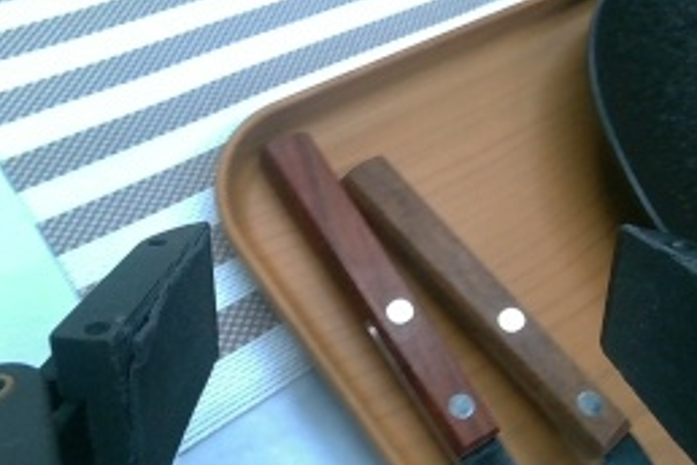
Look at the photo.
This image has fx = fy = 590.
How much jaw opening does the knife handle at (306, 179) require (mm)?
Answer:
I'd say 14mm.
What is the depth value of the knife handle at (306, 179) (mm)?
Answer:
Its depth is about 162mm.
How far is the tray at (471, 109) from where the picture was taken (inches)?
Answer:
Estimated at 8.0in.
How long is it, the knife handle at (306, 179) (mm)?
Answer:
Looks like 97mm.
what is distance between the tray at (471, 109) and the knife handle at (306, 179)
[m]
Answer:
It comes to 0.073m.
